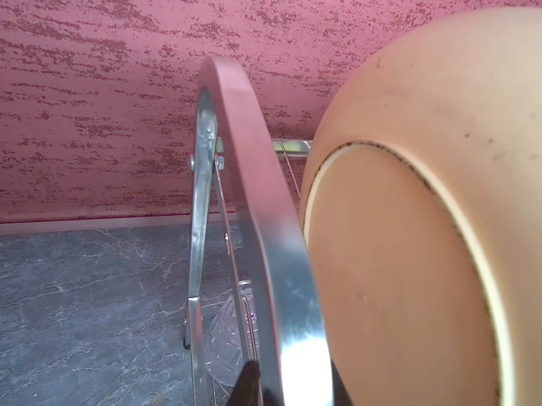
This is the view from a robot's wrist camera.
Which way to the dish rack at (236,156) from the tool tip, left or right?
left

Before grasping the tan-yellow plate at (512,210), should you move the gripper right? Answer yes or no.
yes

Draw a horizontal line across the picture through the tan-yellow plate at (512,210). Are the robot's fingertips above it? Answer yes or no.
no

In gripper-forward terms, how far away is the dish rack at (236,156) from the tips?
0.5 inches

